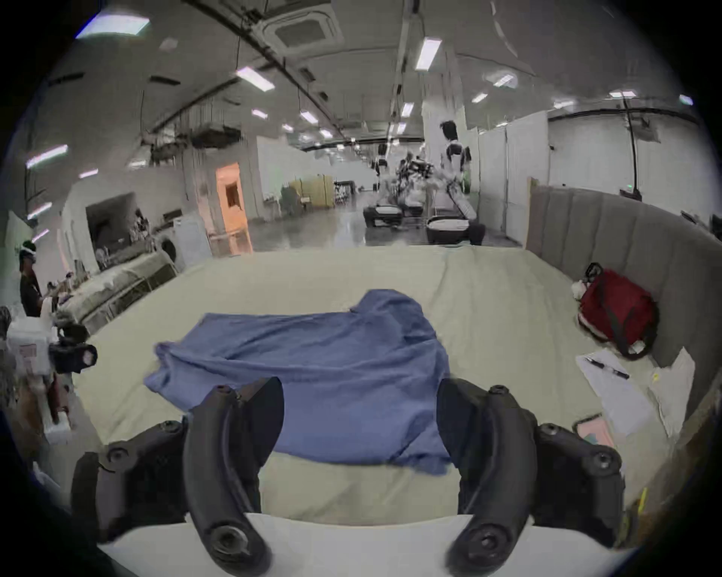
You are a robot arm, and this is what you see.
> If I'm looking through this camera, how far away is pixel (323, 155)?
Approximately 6.59 meters
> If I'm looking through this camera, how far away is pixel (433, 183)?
Approximately 3.27 meters
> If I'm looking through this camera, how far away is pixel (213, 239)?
Approximately 5.23 meters
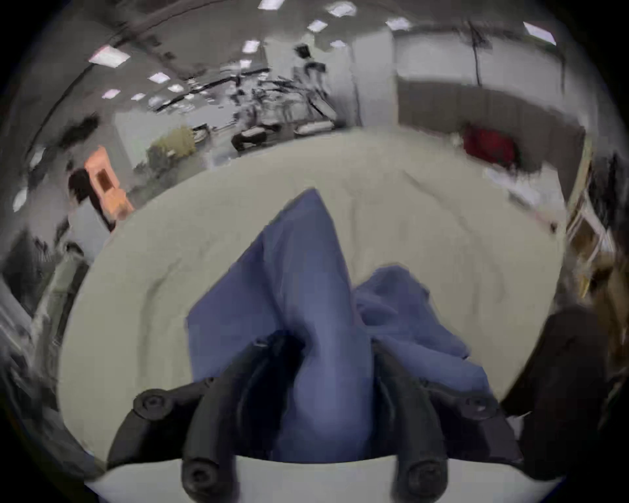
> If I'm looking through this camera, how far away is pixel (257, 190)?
Approximately 0.40 meters
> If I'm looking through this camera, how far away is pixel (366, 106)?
Approximately 2.35 meters
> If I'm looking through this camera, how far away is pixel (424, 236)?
Approximately 0.22 meters
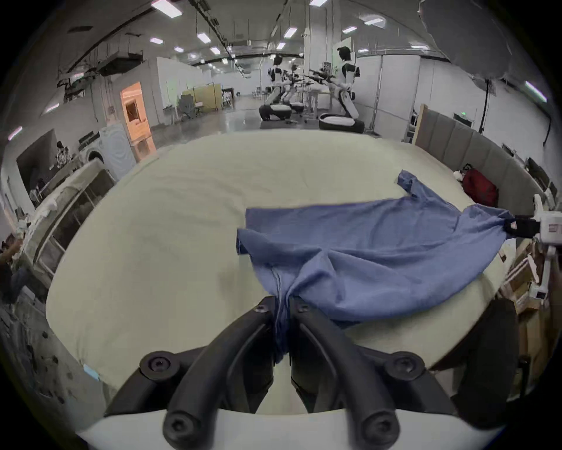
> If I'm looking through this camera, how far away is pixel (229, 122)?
Approximately 3.55 meters
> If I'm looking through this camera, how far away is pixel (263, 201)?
Approximately 0.39 meters
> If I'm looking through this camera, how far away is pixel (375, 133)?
Approximately 2.72 meters
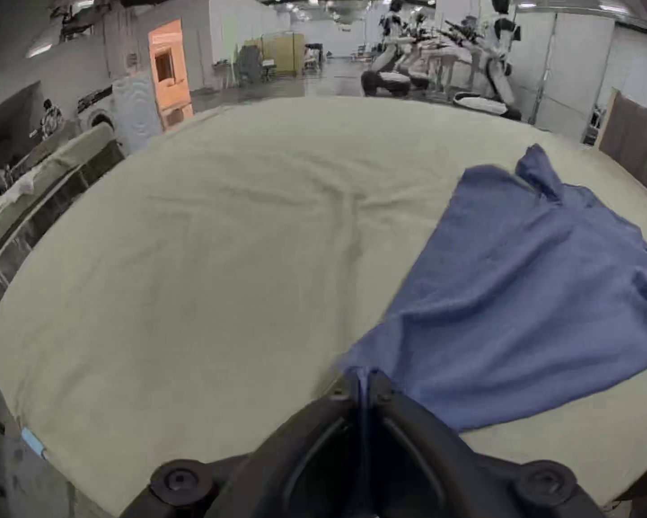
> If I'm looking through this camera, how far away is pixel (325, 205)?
Approximately 0.30 meters
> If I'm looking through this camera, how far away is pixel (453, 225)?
Approximately 0.26 meters
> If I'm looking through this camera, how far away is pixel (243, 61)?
Approximately 4.91 meters
